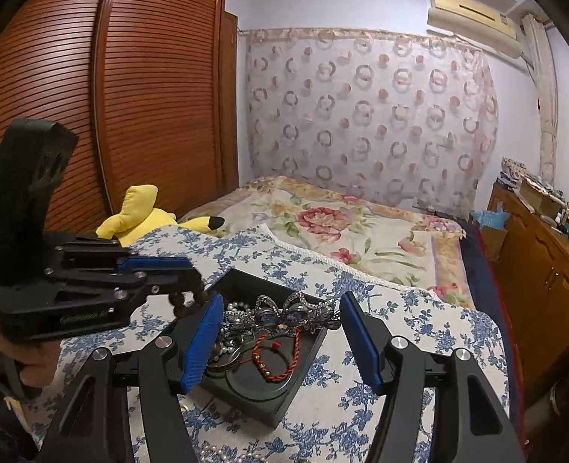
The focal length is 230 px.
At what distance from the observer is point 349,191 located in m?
2.046

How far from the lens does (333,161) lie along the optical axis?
6.499 feet

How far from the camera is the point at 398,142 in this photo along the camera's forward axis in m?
1.666

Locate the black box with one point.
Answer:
[271, 402]

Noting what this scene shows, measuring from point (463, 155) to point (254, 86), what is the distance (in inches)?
77.93

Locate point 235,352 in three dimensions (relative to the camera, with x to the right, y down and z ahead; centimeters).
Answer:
(-5.2, 12.7, 21.7)

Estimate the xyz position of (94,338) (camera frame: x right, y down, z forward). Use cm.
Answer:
(-25.6, 14.2, 20.7)

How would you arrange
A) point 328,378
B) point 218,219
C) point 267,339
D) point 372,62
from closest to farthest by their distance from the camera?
point 328,378 → point 267,339 → point 218,219 → point 372,62

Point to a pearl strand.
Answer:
(226, 459)

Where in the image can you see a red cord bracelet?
(273, 355)

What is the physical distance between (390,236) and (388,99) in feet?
4.192

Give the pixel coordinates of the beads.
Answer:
(187, 301)

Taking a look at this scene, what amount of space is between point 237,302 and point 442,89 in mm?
2069

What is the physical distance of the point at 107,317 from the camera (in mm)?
81

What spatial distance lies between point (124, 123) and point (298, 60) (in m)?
1.644

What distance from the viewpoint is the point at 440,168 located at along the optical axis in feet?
5.154

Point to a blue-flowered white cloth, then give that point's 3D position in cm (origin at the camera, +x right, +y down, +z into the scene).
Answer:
(445, 322), at (22.7, 12.5, 24.8)

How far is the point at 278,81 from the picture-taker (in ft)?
5.924

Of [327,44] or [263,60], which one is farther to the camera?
[263,60]

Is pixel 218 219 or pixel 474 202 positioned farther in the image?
pixel 474 202

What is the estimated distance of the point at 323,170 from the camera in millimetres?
2057

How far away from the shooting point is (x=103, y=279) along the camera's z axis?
91 mm

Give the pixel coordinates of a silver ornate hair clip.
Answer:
[283, 312]
